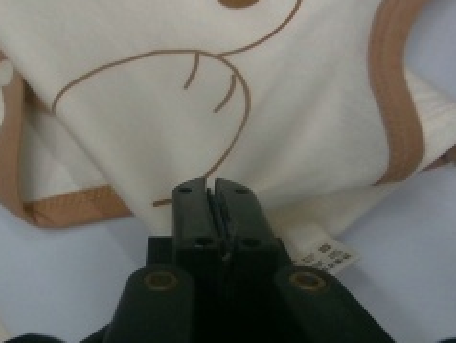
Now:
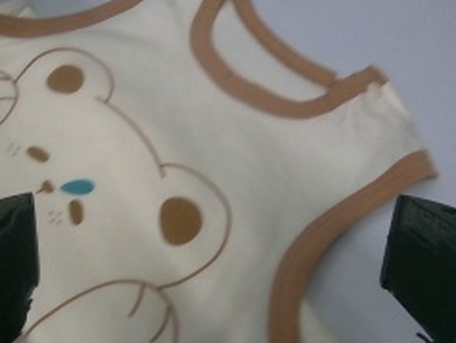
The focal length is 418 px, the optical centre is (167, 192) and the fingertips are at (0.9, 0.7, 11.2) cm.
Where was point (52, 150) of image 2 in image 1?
out of view
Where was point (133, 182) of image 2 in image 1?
out of view
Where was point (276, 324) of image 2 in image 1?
[380, 76]
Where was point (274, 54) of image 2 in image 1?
out of view
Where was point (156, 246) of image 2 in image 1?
[211, 10]
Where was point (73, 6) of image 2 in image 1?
out of view
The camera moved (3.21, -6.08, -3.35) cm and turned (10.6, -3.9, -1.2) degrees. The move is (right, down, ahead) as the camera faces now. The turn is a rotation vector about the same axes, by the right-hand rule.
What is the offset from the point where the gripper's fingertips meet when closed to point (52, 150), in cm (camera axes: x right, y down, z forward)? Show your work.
Same point in image 1: out of view, so can't triangulate
Depth ≈ 22.0 cm
Right of the camera = (x - centre x) · depth / focal length = (52 - 167) · 22.0 / 418 = -6.1 cm
Down from the camera = (y - centre y) · depth / focal length = (150 - 192) · 22.0 / 418 = -2.2 cm
From the fingertips = (right, down, depth) - fingertips = (-6.1, -2.2, 22.0) - (0.9, 0.7, 11.2) = (-7.0, -2.9, 10.8) cm
Would the fingertips close on that exact spot? no
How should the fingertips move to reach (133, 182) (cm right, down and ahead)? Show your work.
Same point in image 1: out of view, so can't triangulate
Depth ≈ 20.7 cm
Right of the camera = (x - centre x) · depth / focal length = (133 - 167) · 20.7 / 418 = -1.7 cm
Down from the camera = (y - centre y) · depth / focal length = (182 - 192) · 20.7 / 418 = -0.5 cm
From the fingertips = (right, down, depth) - fingertips = (-1.7, -0.5, 20.7) - (0.9, 0.7, 11.2) = (-2.6, -1.2, 9.5) cm
Would the fingertips close on that exact spot? no
